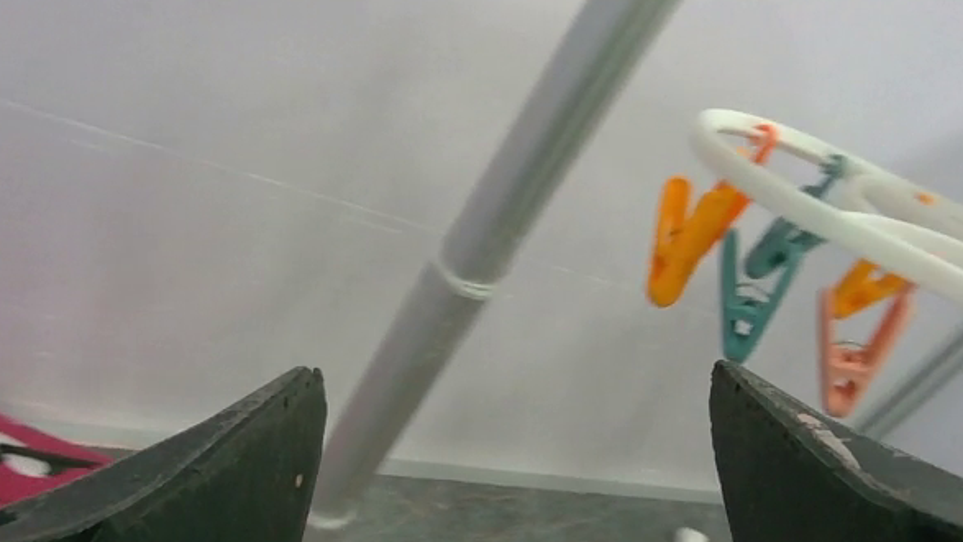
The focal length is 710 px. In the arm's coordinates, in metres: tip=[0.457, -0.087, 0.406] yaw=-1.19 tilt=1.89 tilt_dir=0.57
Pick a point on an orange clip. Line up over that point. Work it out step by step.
Orange clip: at (848, 363)
Going straight down, the gripper lands: below the image
Gap right in the image: about 0.153 m
Gap up in the image: about 0.112 m
Image right, in the arm's axes = (cos(yaw), sin(yaw)) = (cos(-1.19), sin(-1.19)) = (0.372, -0.928)
Image up, in the arm's axes = (-sin(yaw), cos(yaw)) = (0.928, 0.372)
Move = gap right * image right + gap up * image up = 0.153 * (0.372, -0.928) + 0.112 * (0.928, 0.372) = (0.161, -0.100) m
Target = tip + move = (0.457, -0.087) + (0.161, -0.100) = (0.618, -0.187) m
Distance to move = sqrt(0.161^2 + (-0.100)^2) = 0.190 m
Already lined up (within 0.02 m)? 0.190 >= 0.02, so no
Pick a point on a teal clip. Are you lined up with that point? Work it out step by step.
Teal clip: at (781, 248)
Going straight down, the gripper lands: below the image
Gap right in the image: about 0.112 m
Gap up in the image: about 0.140 m
Image right, in the arm's axes = (cos(yaw), sin(yaw)) = (cos(-1.19), sin(-1.19)) = (0.372, -0.928)
Image up, in the arm's axes = (-sin(yaw), cos(yaw)) = (0.928, 0.372)
Move = gap right * image right + gap up * image up = 0.112 * (0.372, -0.928) + 0.140 * (0.928, 0.372) = (0.172, -0.052) m
Target = tip + move = (0.457, -0.087) + (0.172, -0.052) = (0.629, -0.139) m
Distance to move = sqrt(0.172^2 + (-0.052)^2) = 0.180 m
Lined up (within 0.02 m)? 0.180 >= 0.02, so no
